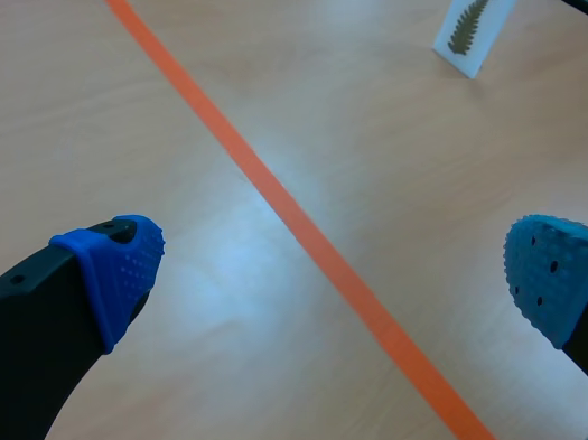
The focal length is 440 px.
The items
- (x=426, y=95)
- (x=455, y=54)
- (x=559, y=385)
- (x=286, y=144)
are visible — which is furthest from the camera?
(x=455, y=54)

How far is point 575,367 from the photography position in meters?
0.29

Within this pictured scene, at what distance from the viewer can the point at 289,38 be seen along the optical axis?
450 millimetres

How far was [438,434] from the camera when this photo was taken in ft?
0.85

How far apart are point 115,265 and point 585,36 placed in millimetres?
653

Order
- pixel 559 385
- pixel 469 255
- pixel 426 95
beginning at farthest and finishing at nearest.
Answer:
1. pixel 426 95
2. pixel 469 255
3. pixel 559 385

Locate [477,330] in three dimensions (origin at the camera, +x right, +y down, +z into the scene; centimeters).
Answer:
(12.6, 7.6, 30.0)

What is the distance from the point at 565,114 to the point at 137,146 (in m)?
0.42

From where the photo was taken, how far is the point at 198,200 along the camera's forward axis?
12.87 inches

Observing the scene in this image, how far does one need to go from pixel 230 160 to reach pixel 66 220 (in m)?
0.13

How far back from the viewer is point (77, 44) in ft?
1.32

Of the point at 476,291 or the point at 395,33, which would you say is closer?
the point at 476,291

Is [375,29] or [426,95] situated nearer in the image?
[426,95]

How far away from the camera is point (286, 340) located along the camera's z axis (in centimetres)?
27.9

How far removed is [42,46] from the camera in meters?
0.40

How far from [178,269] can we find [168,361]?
6.1 centimetres

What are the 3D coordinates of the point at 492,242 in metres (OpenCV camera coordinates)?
(0.155, 0.018, 0.343)

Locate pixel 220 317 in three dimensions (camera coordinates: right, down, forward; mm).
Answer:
(-47, 62, 281)

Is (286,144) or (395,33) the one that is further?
(395,33)

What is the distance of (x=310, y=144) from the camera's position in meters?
0.37

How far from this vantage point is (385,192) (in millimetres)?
356

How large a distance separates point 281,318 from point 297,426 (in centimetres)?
6.5

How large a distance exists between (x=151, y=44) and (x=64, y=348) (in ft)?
1.31
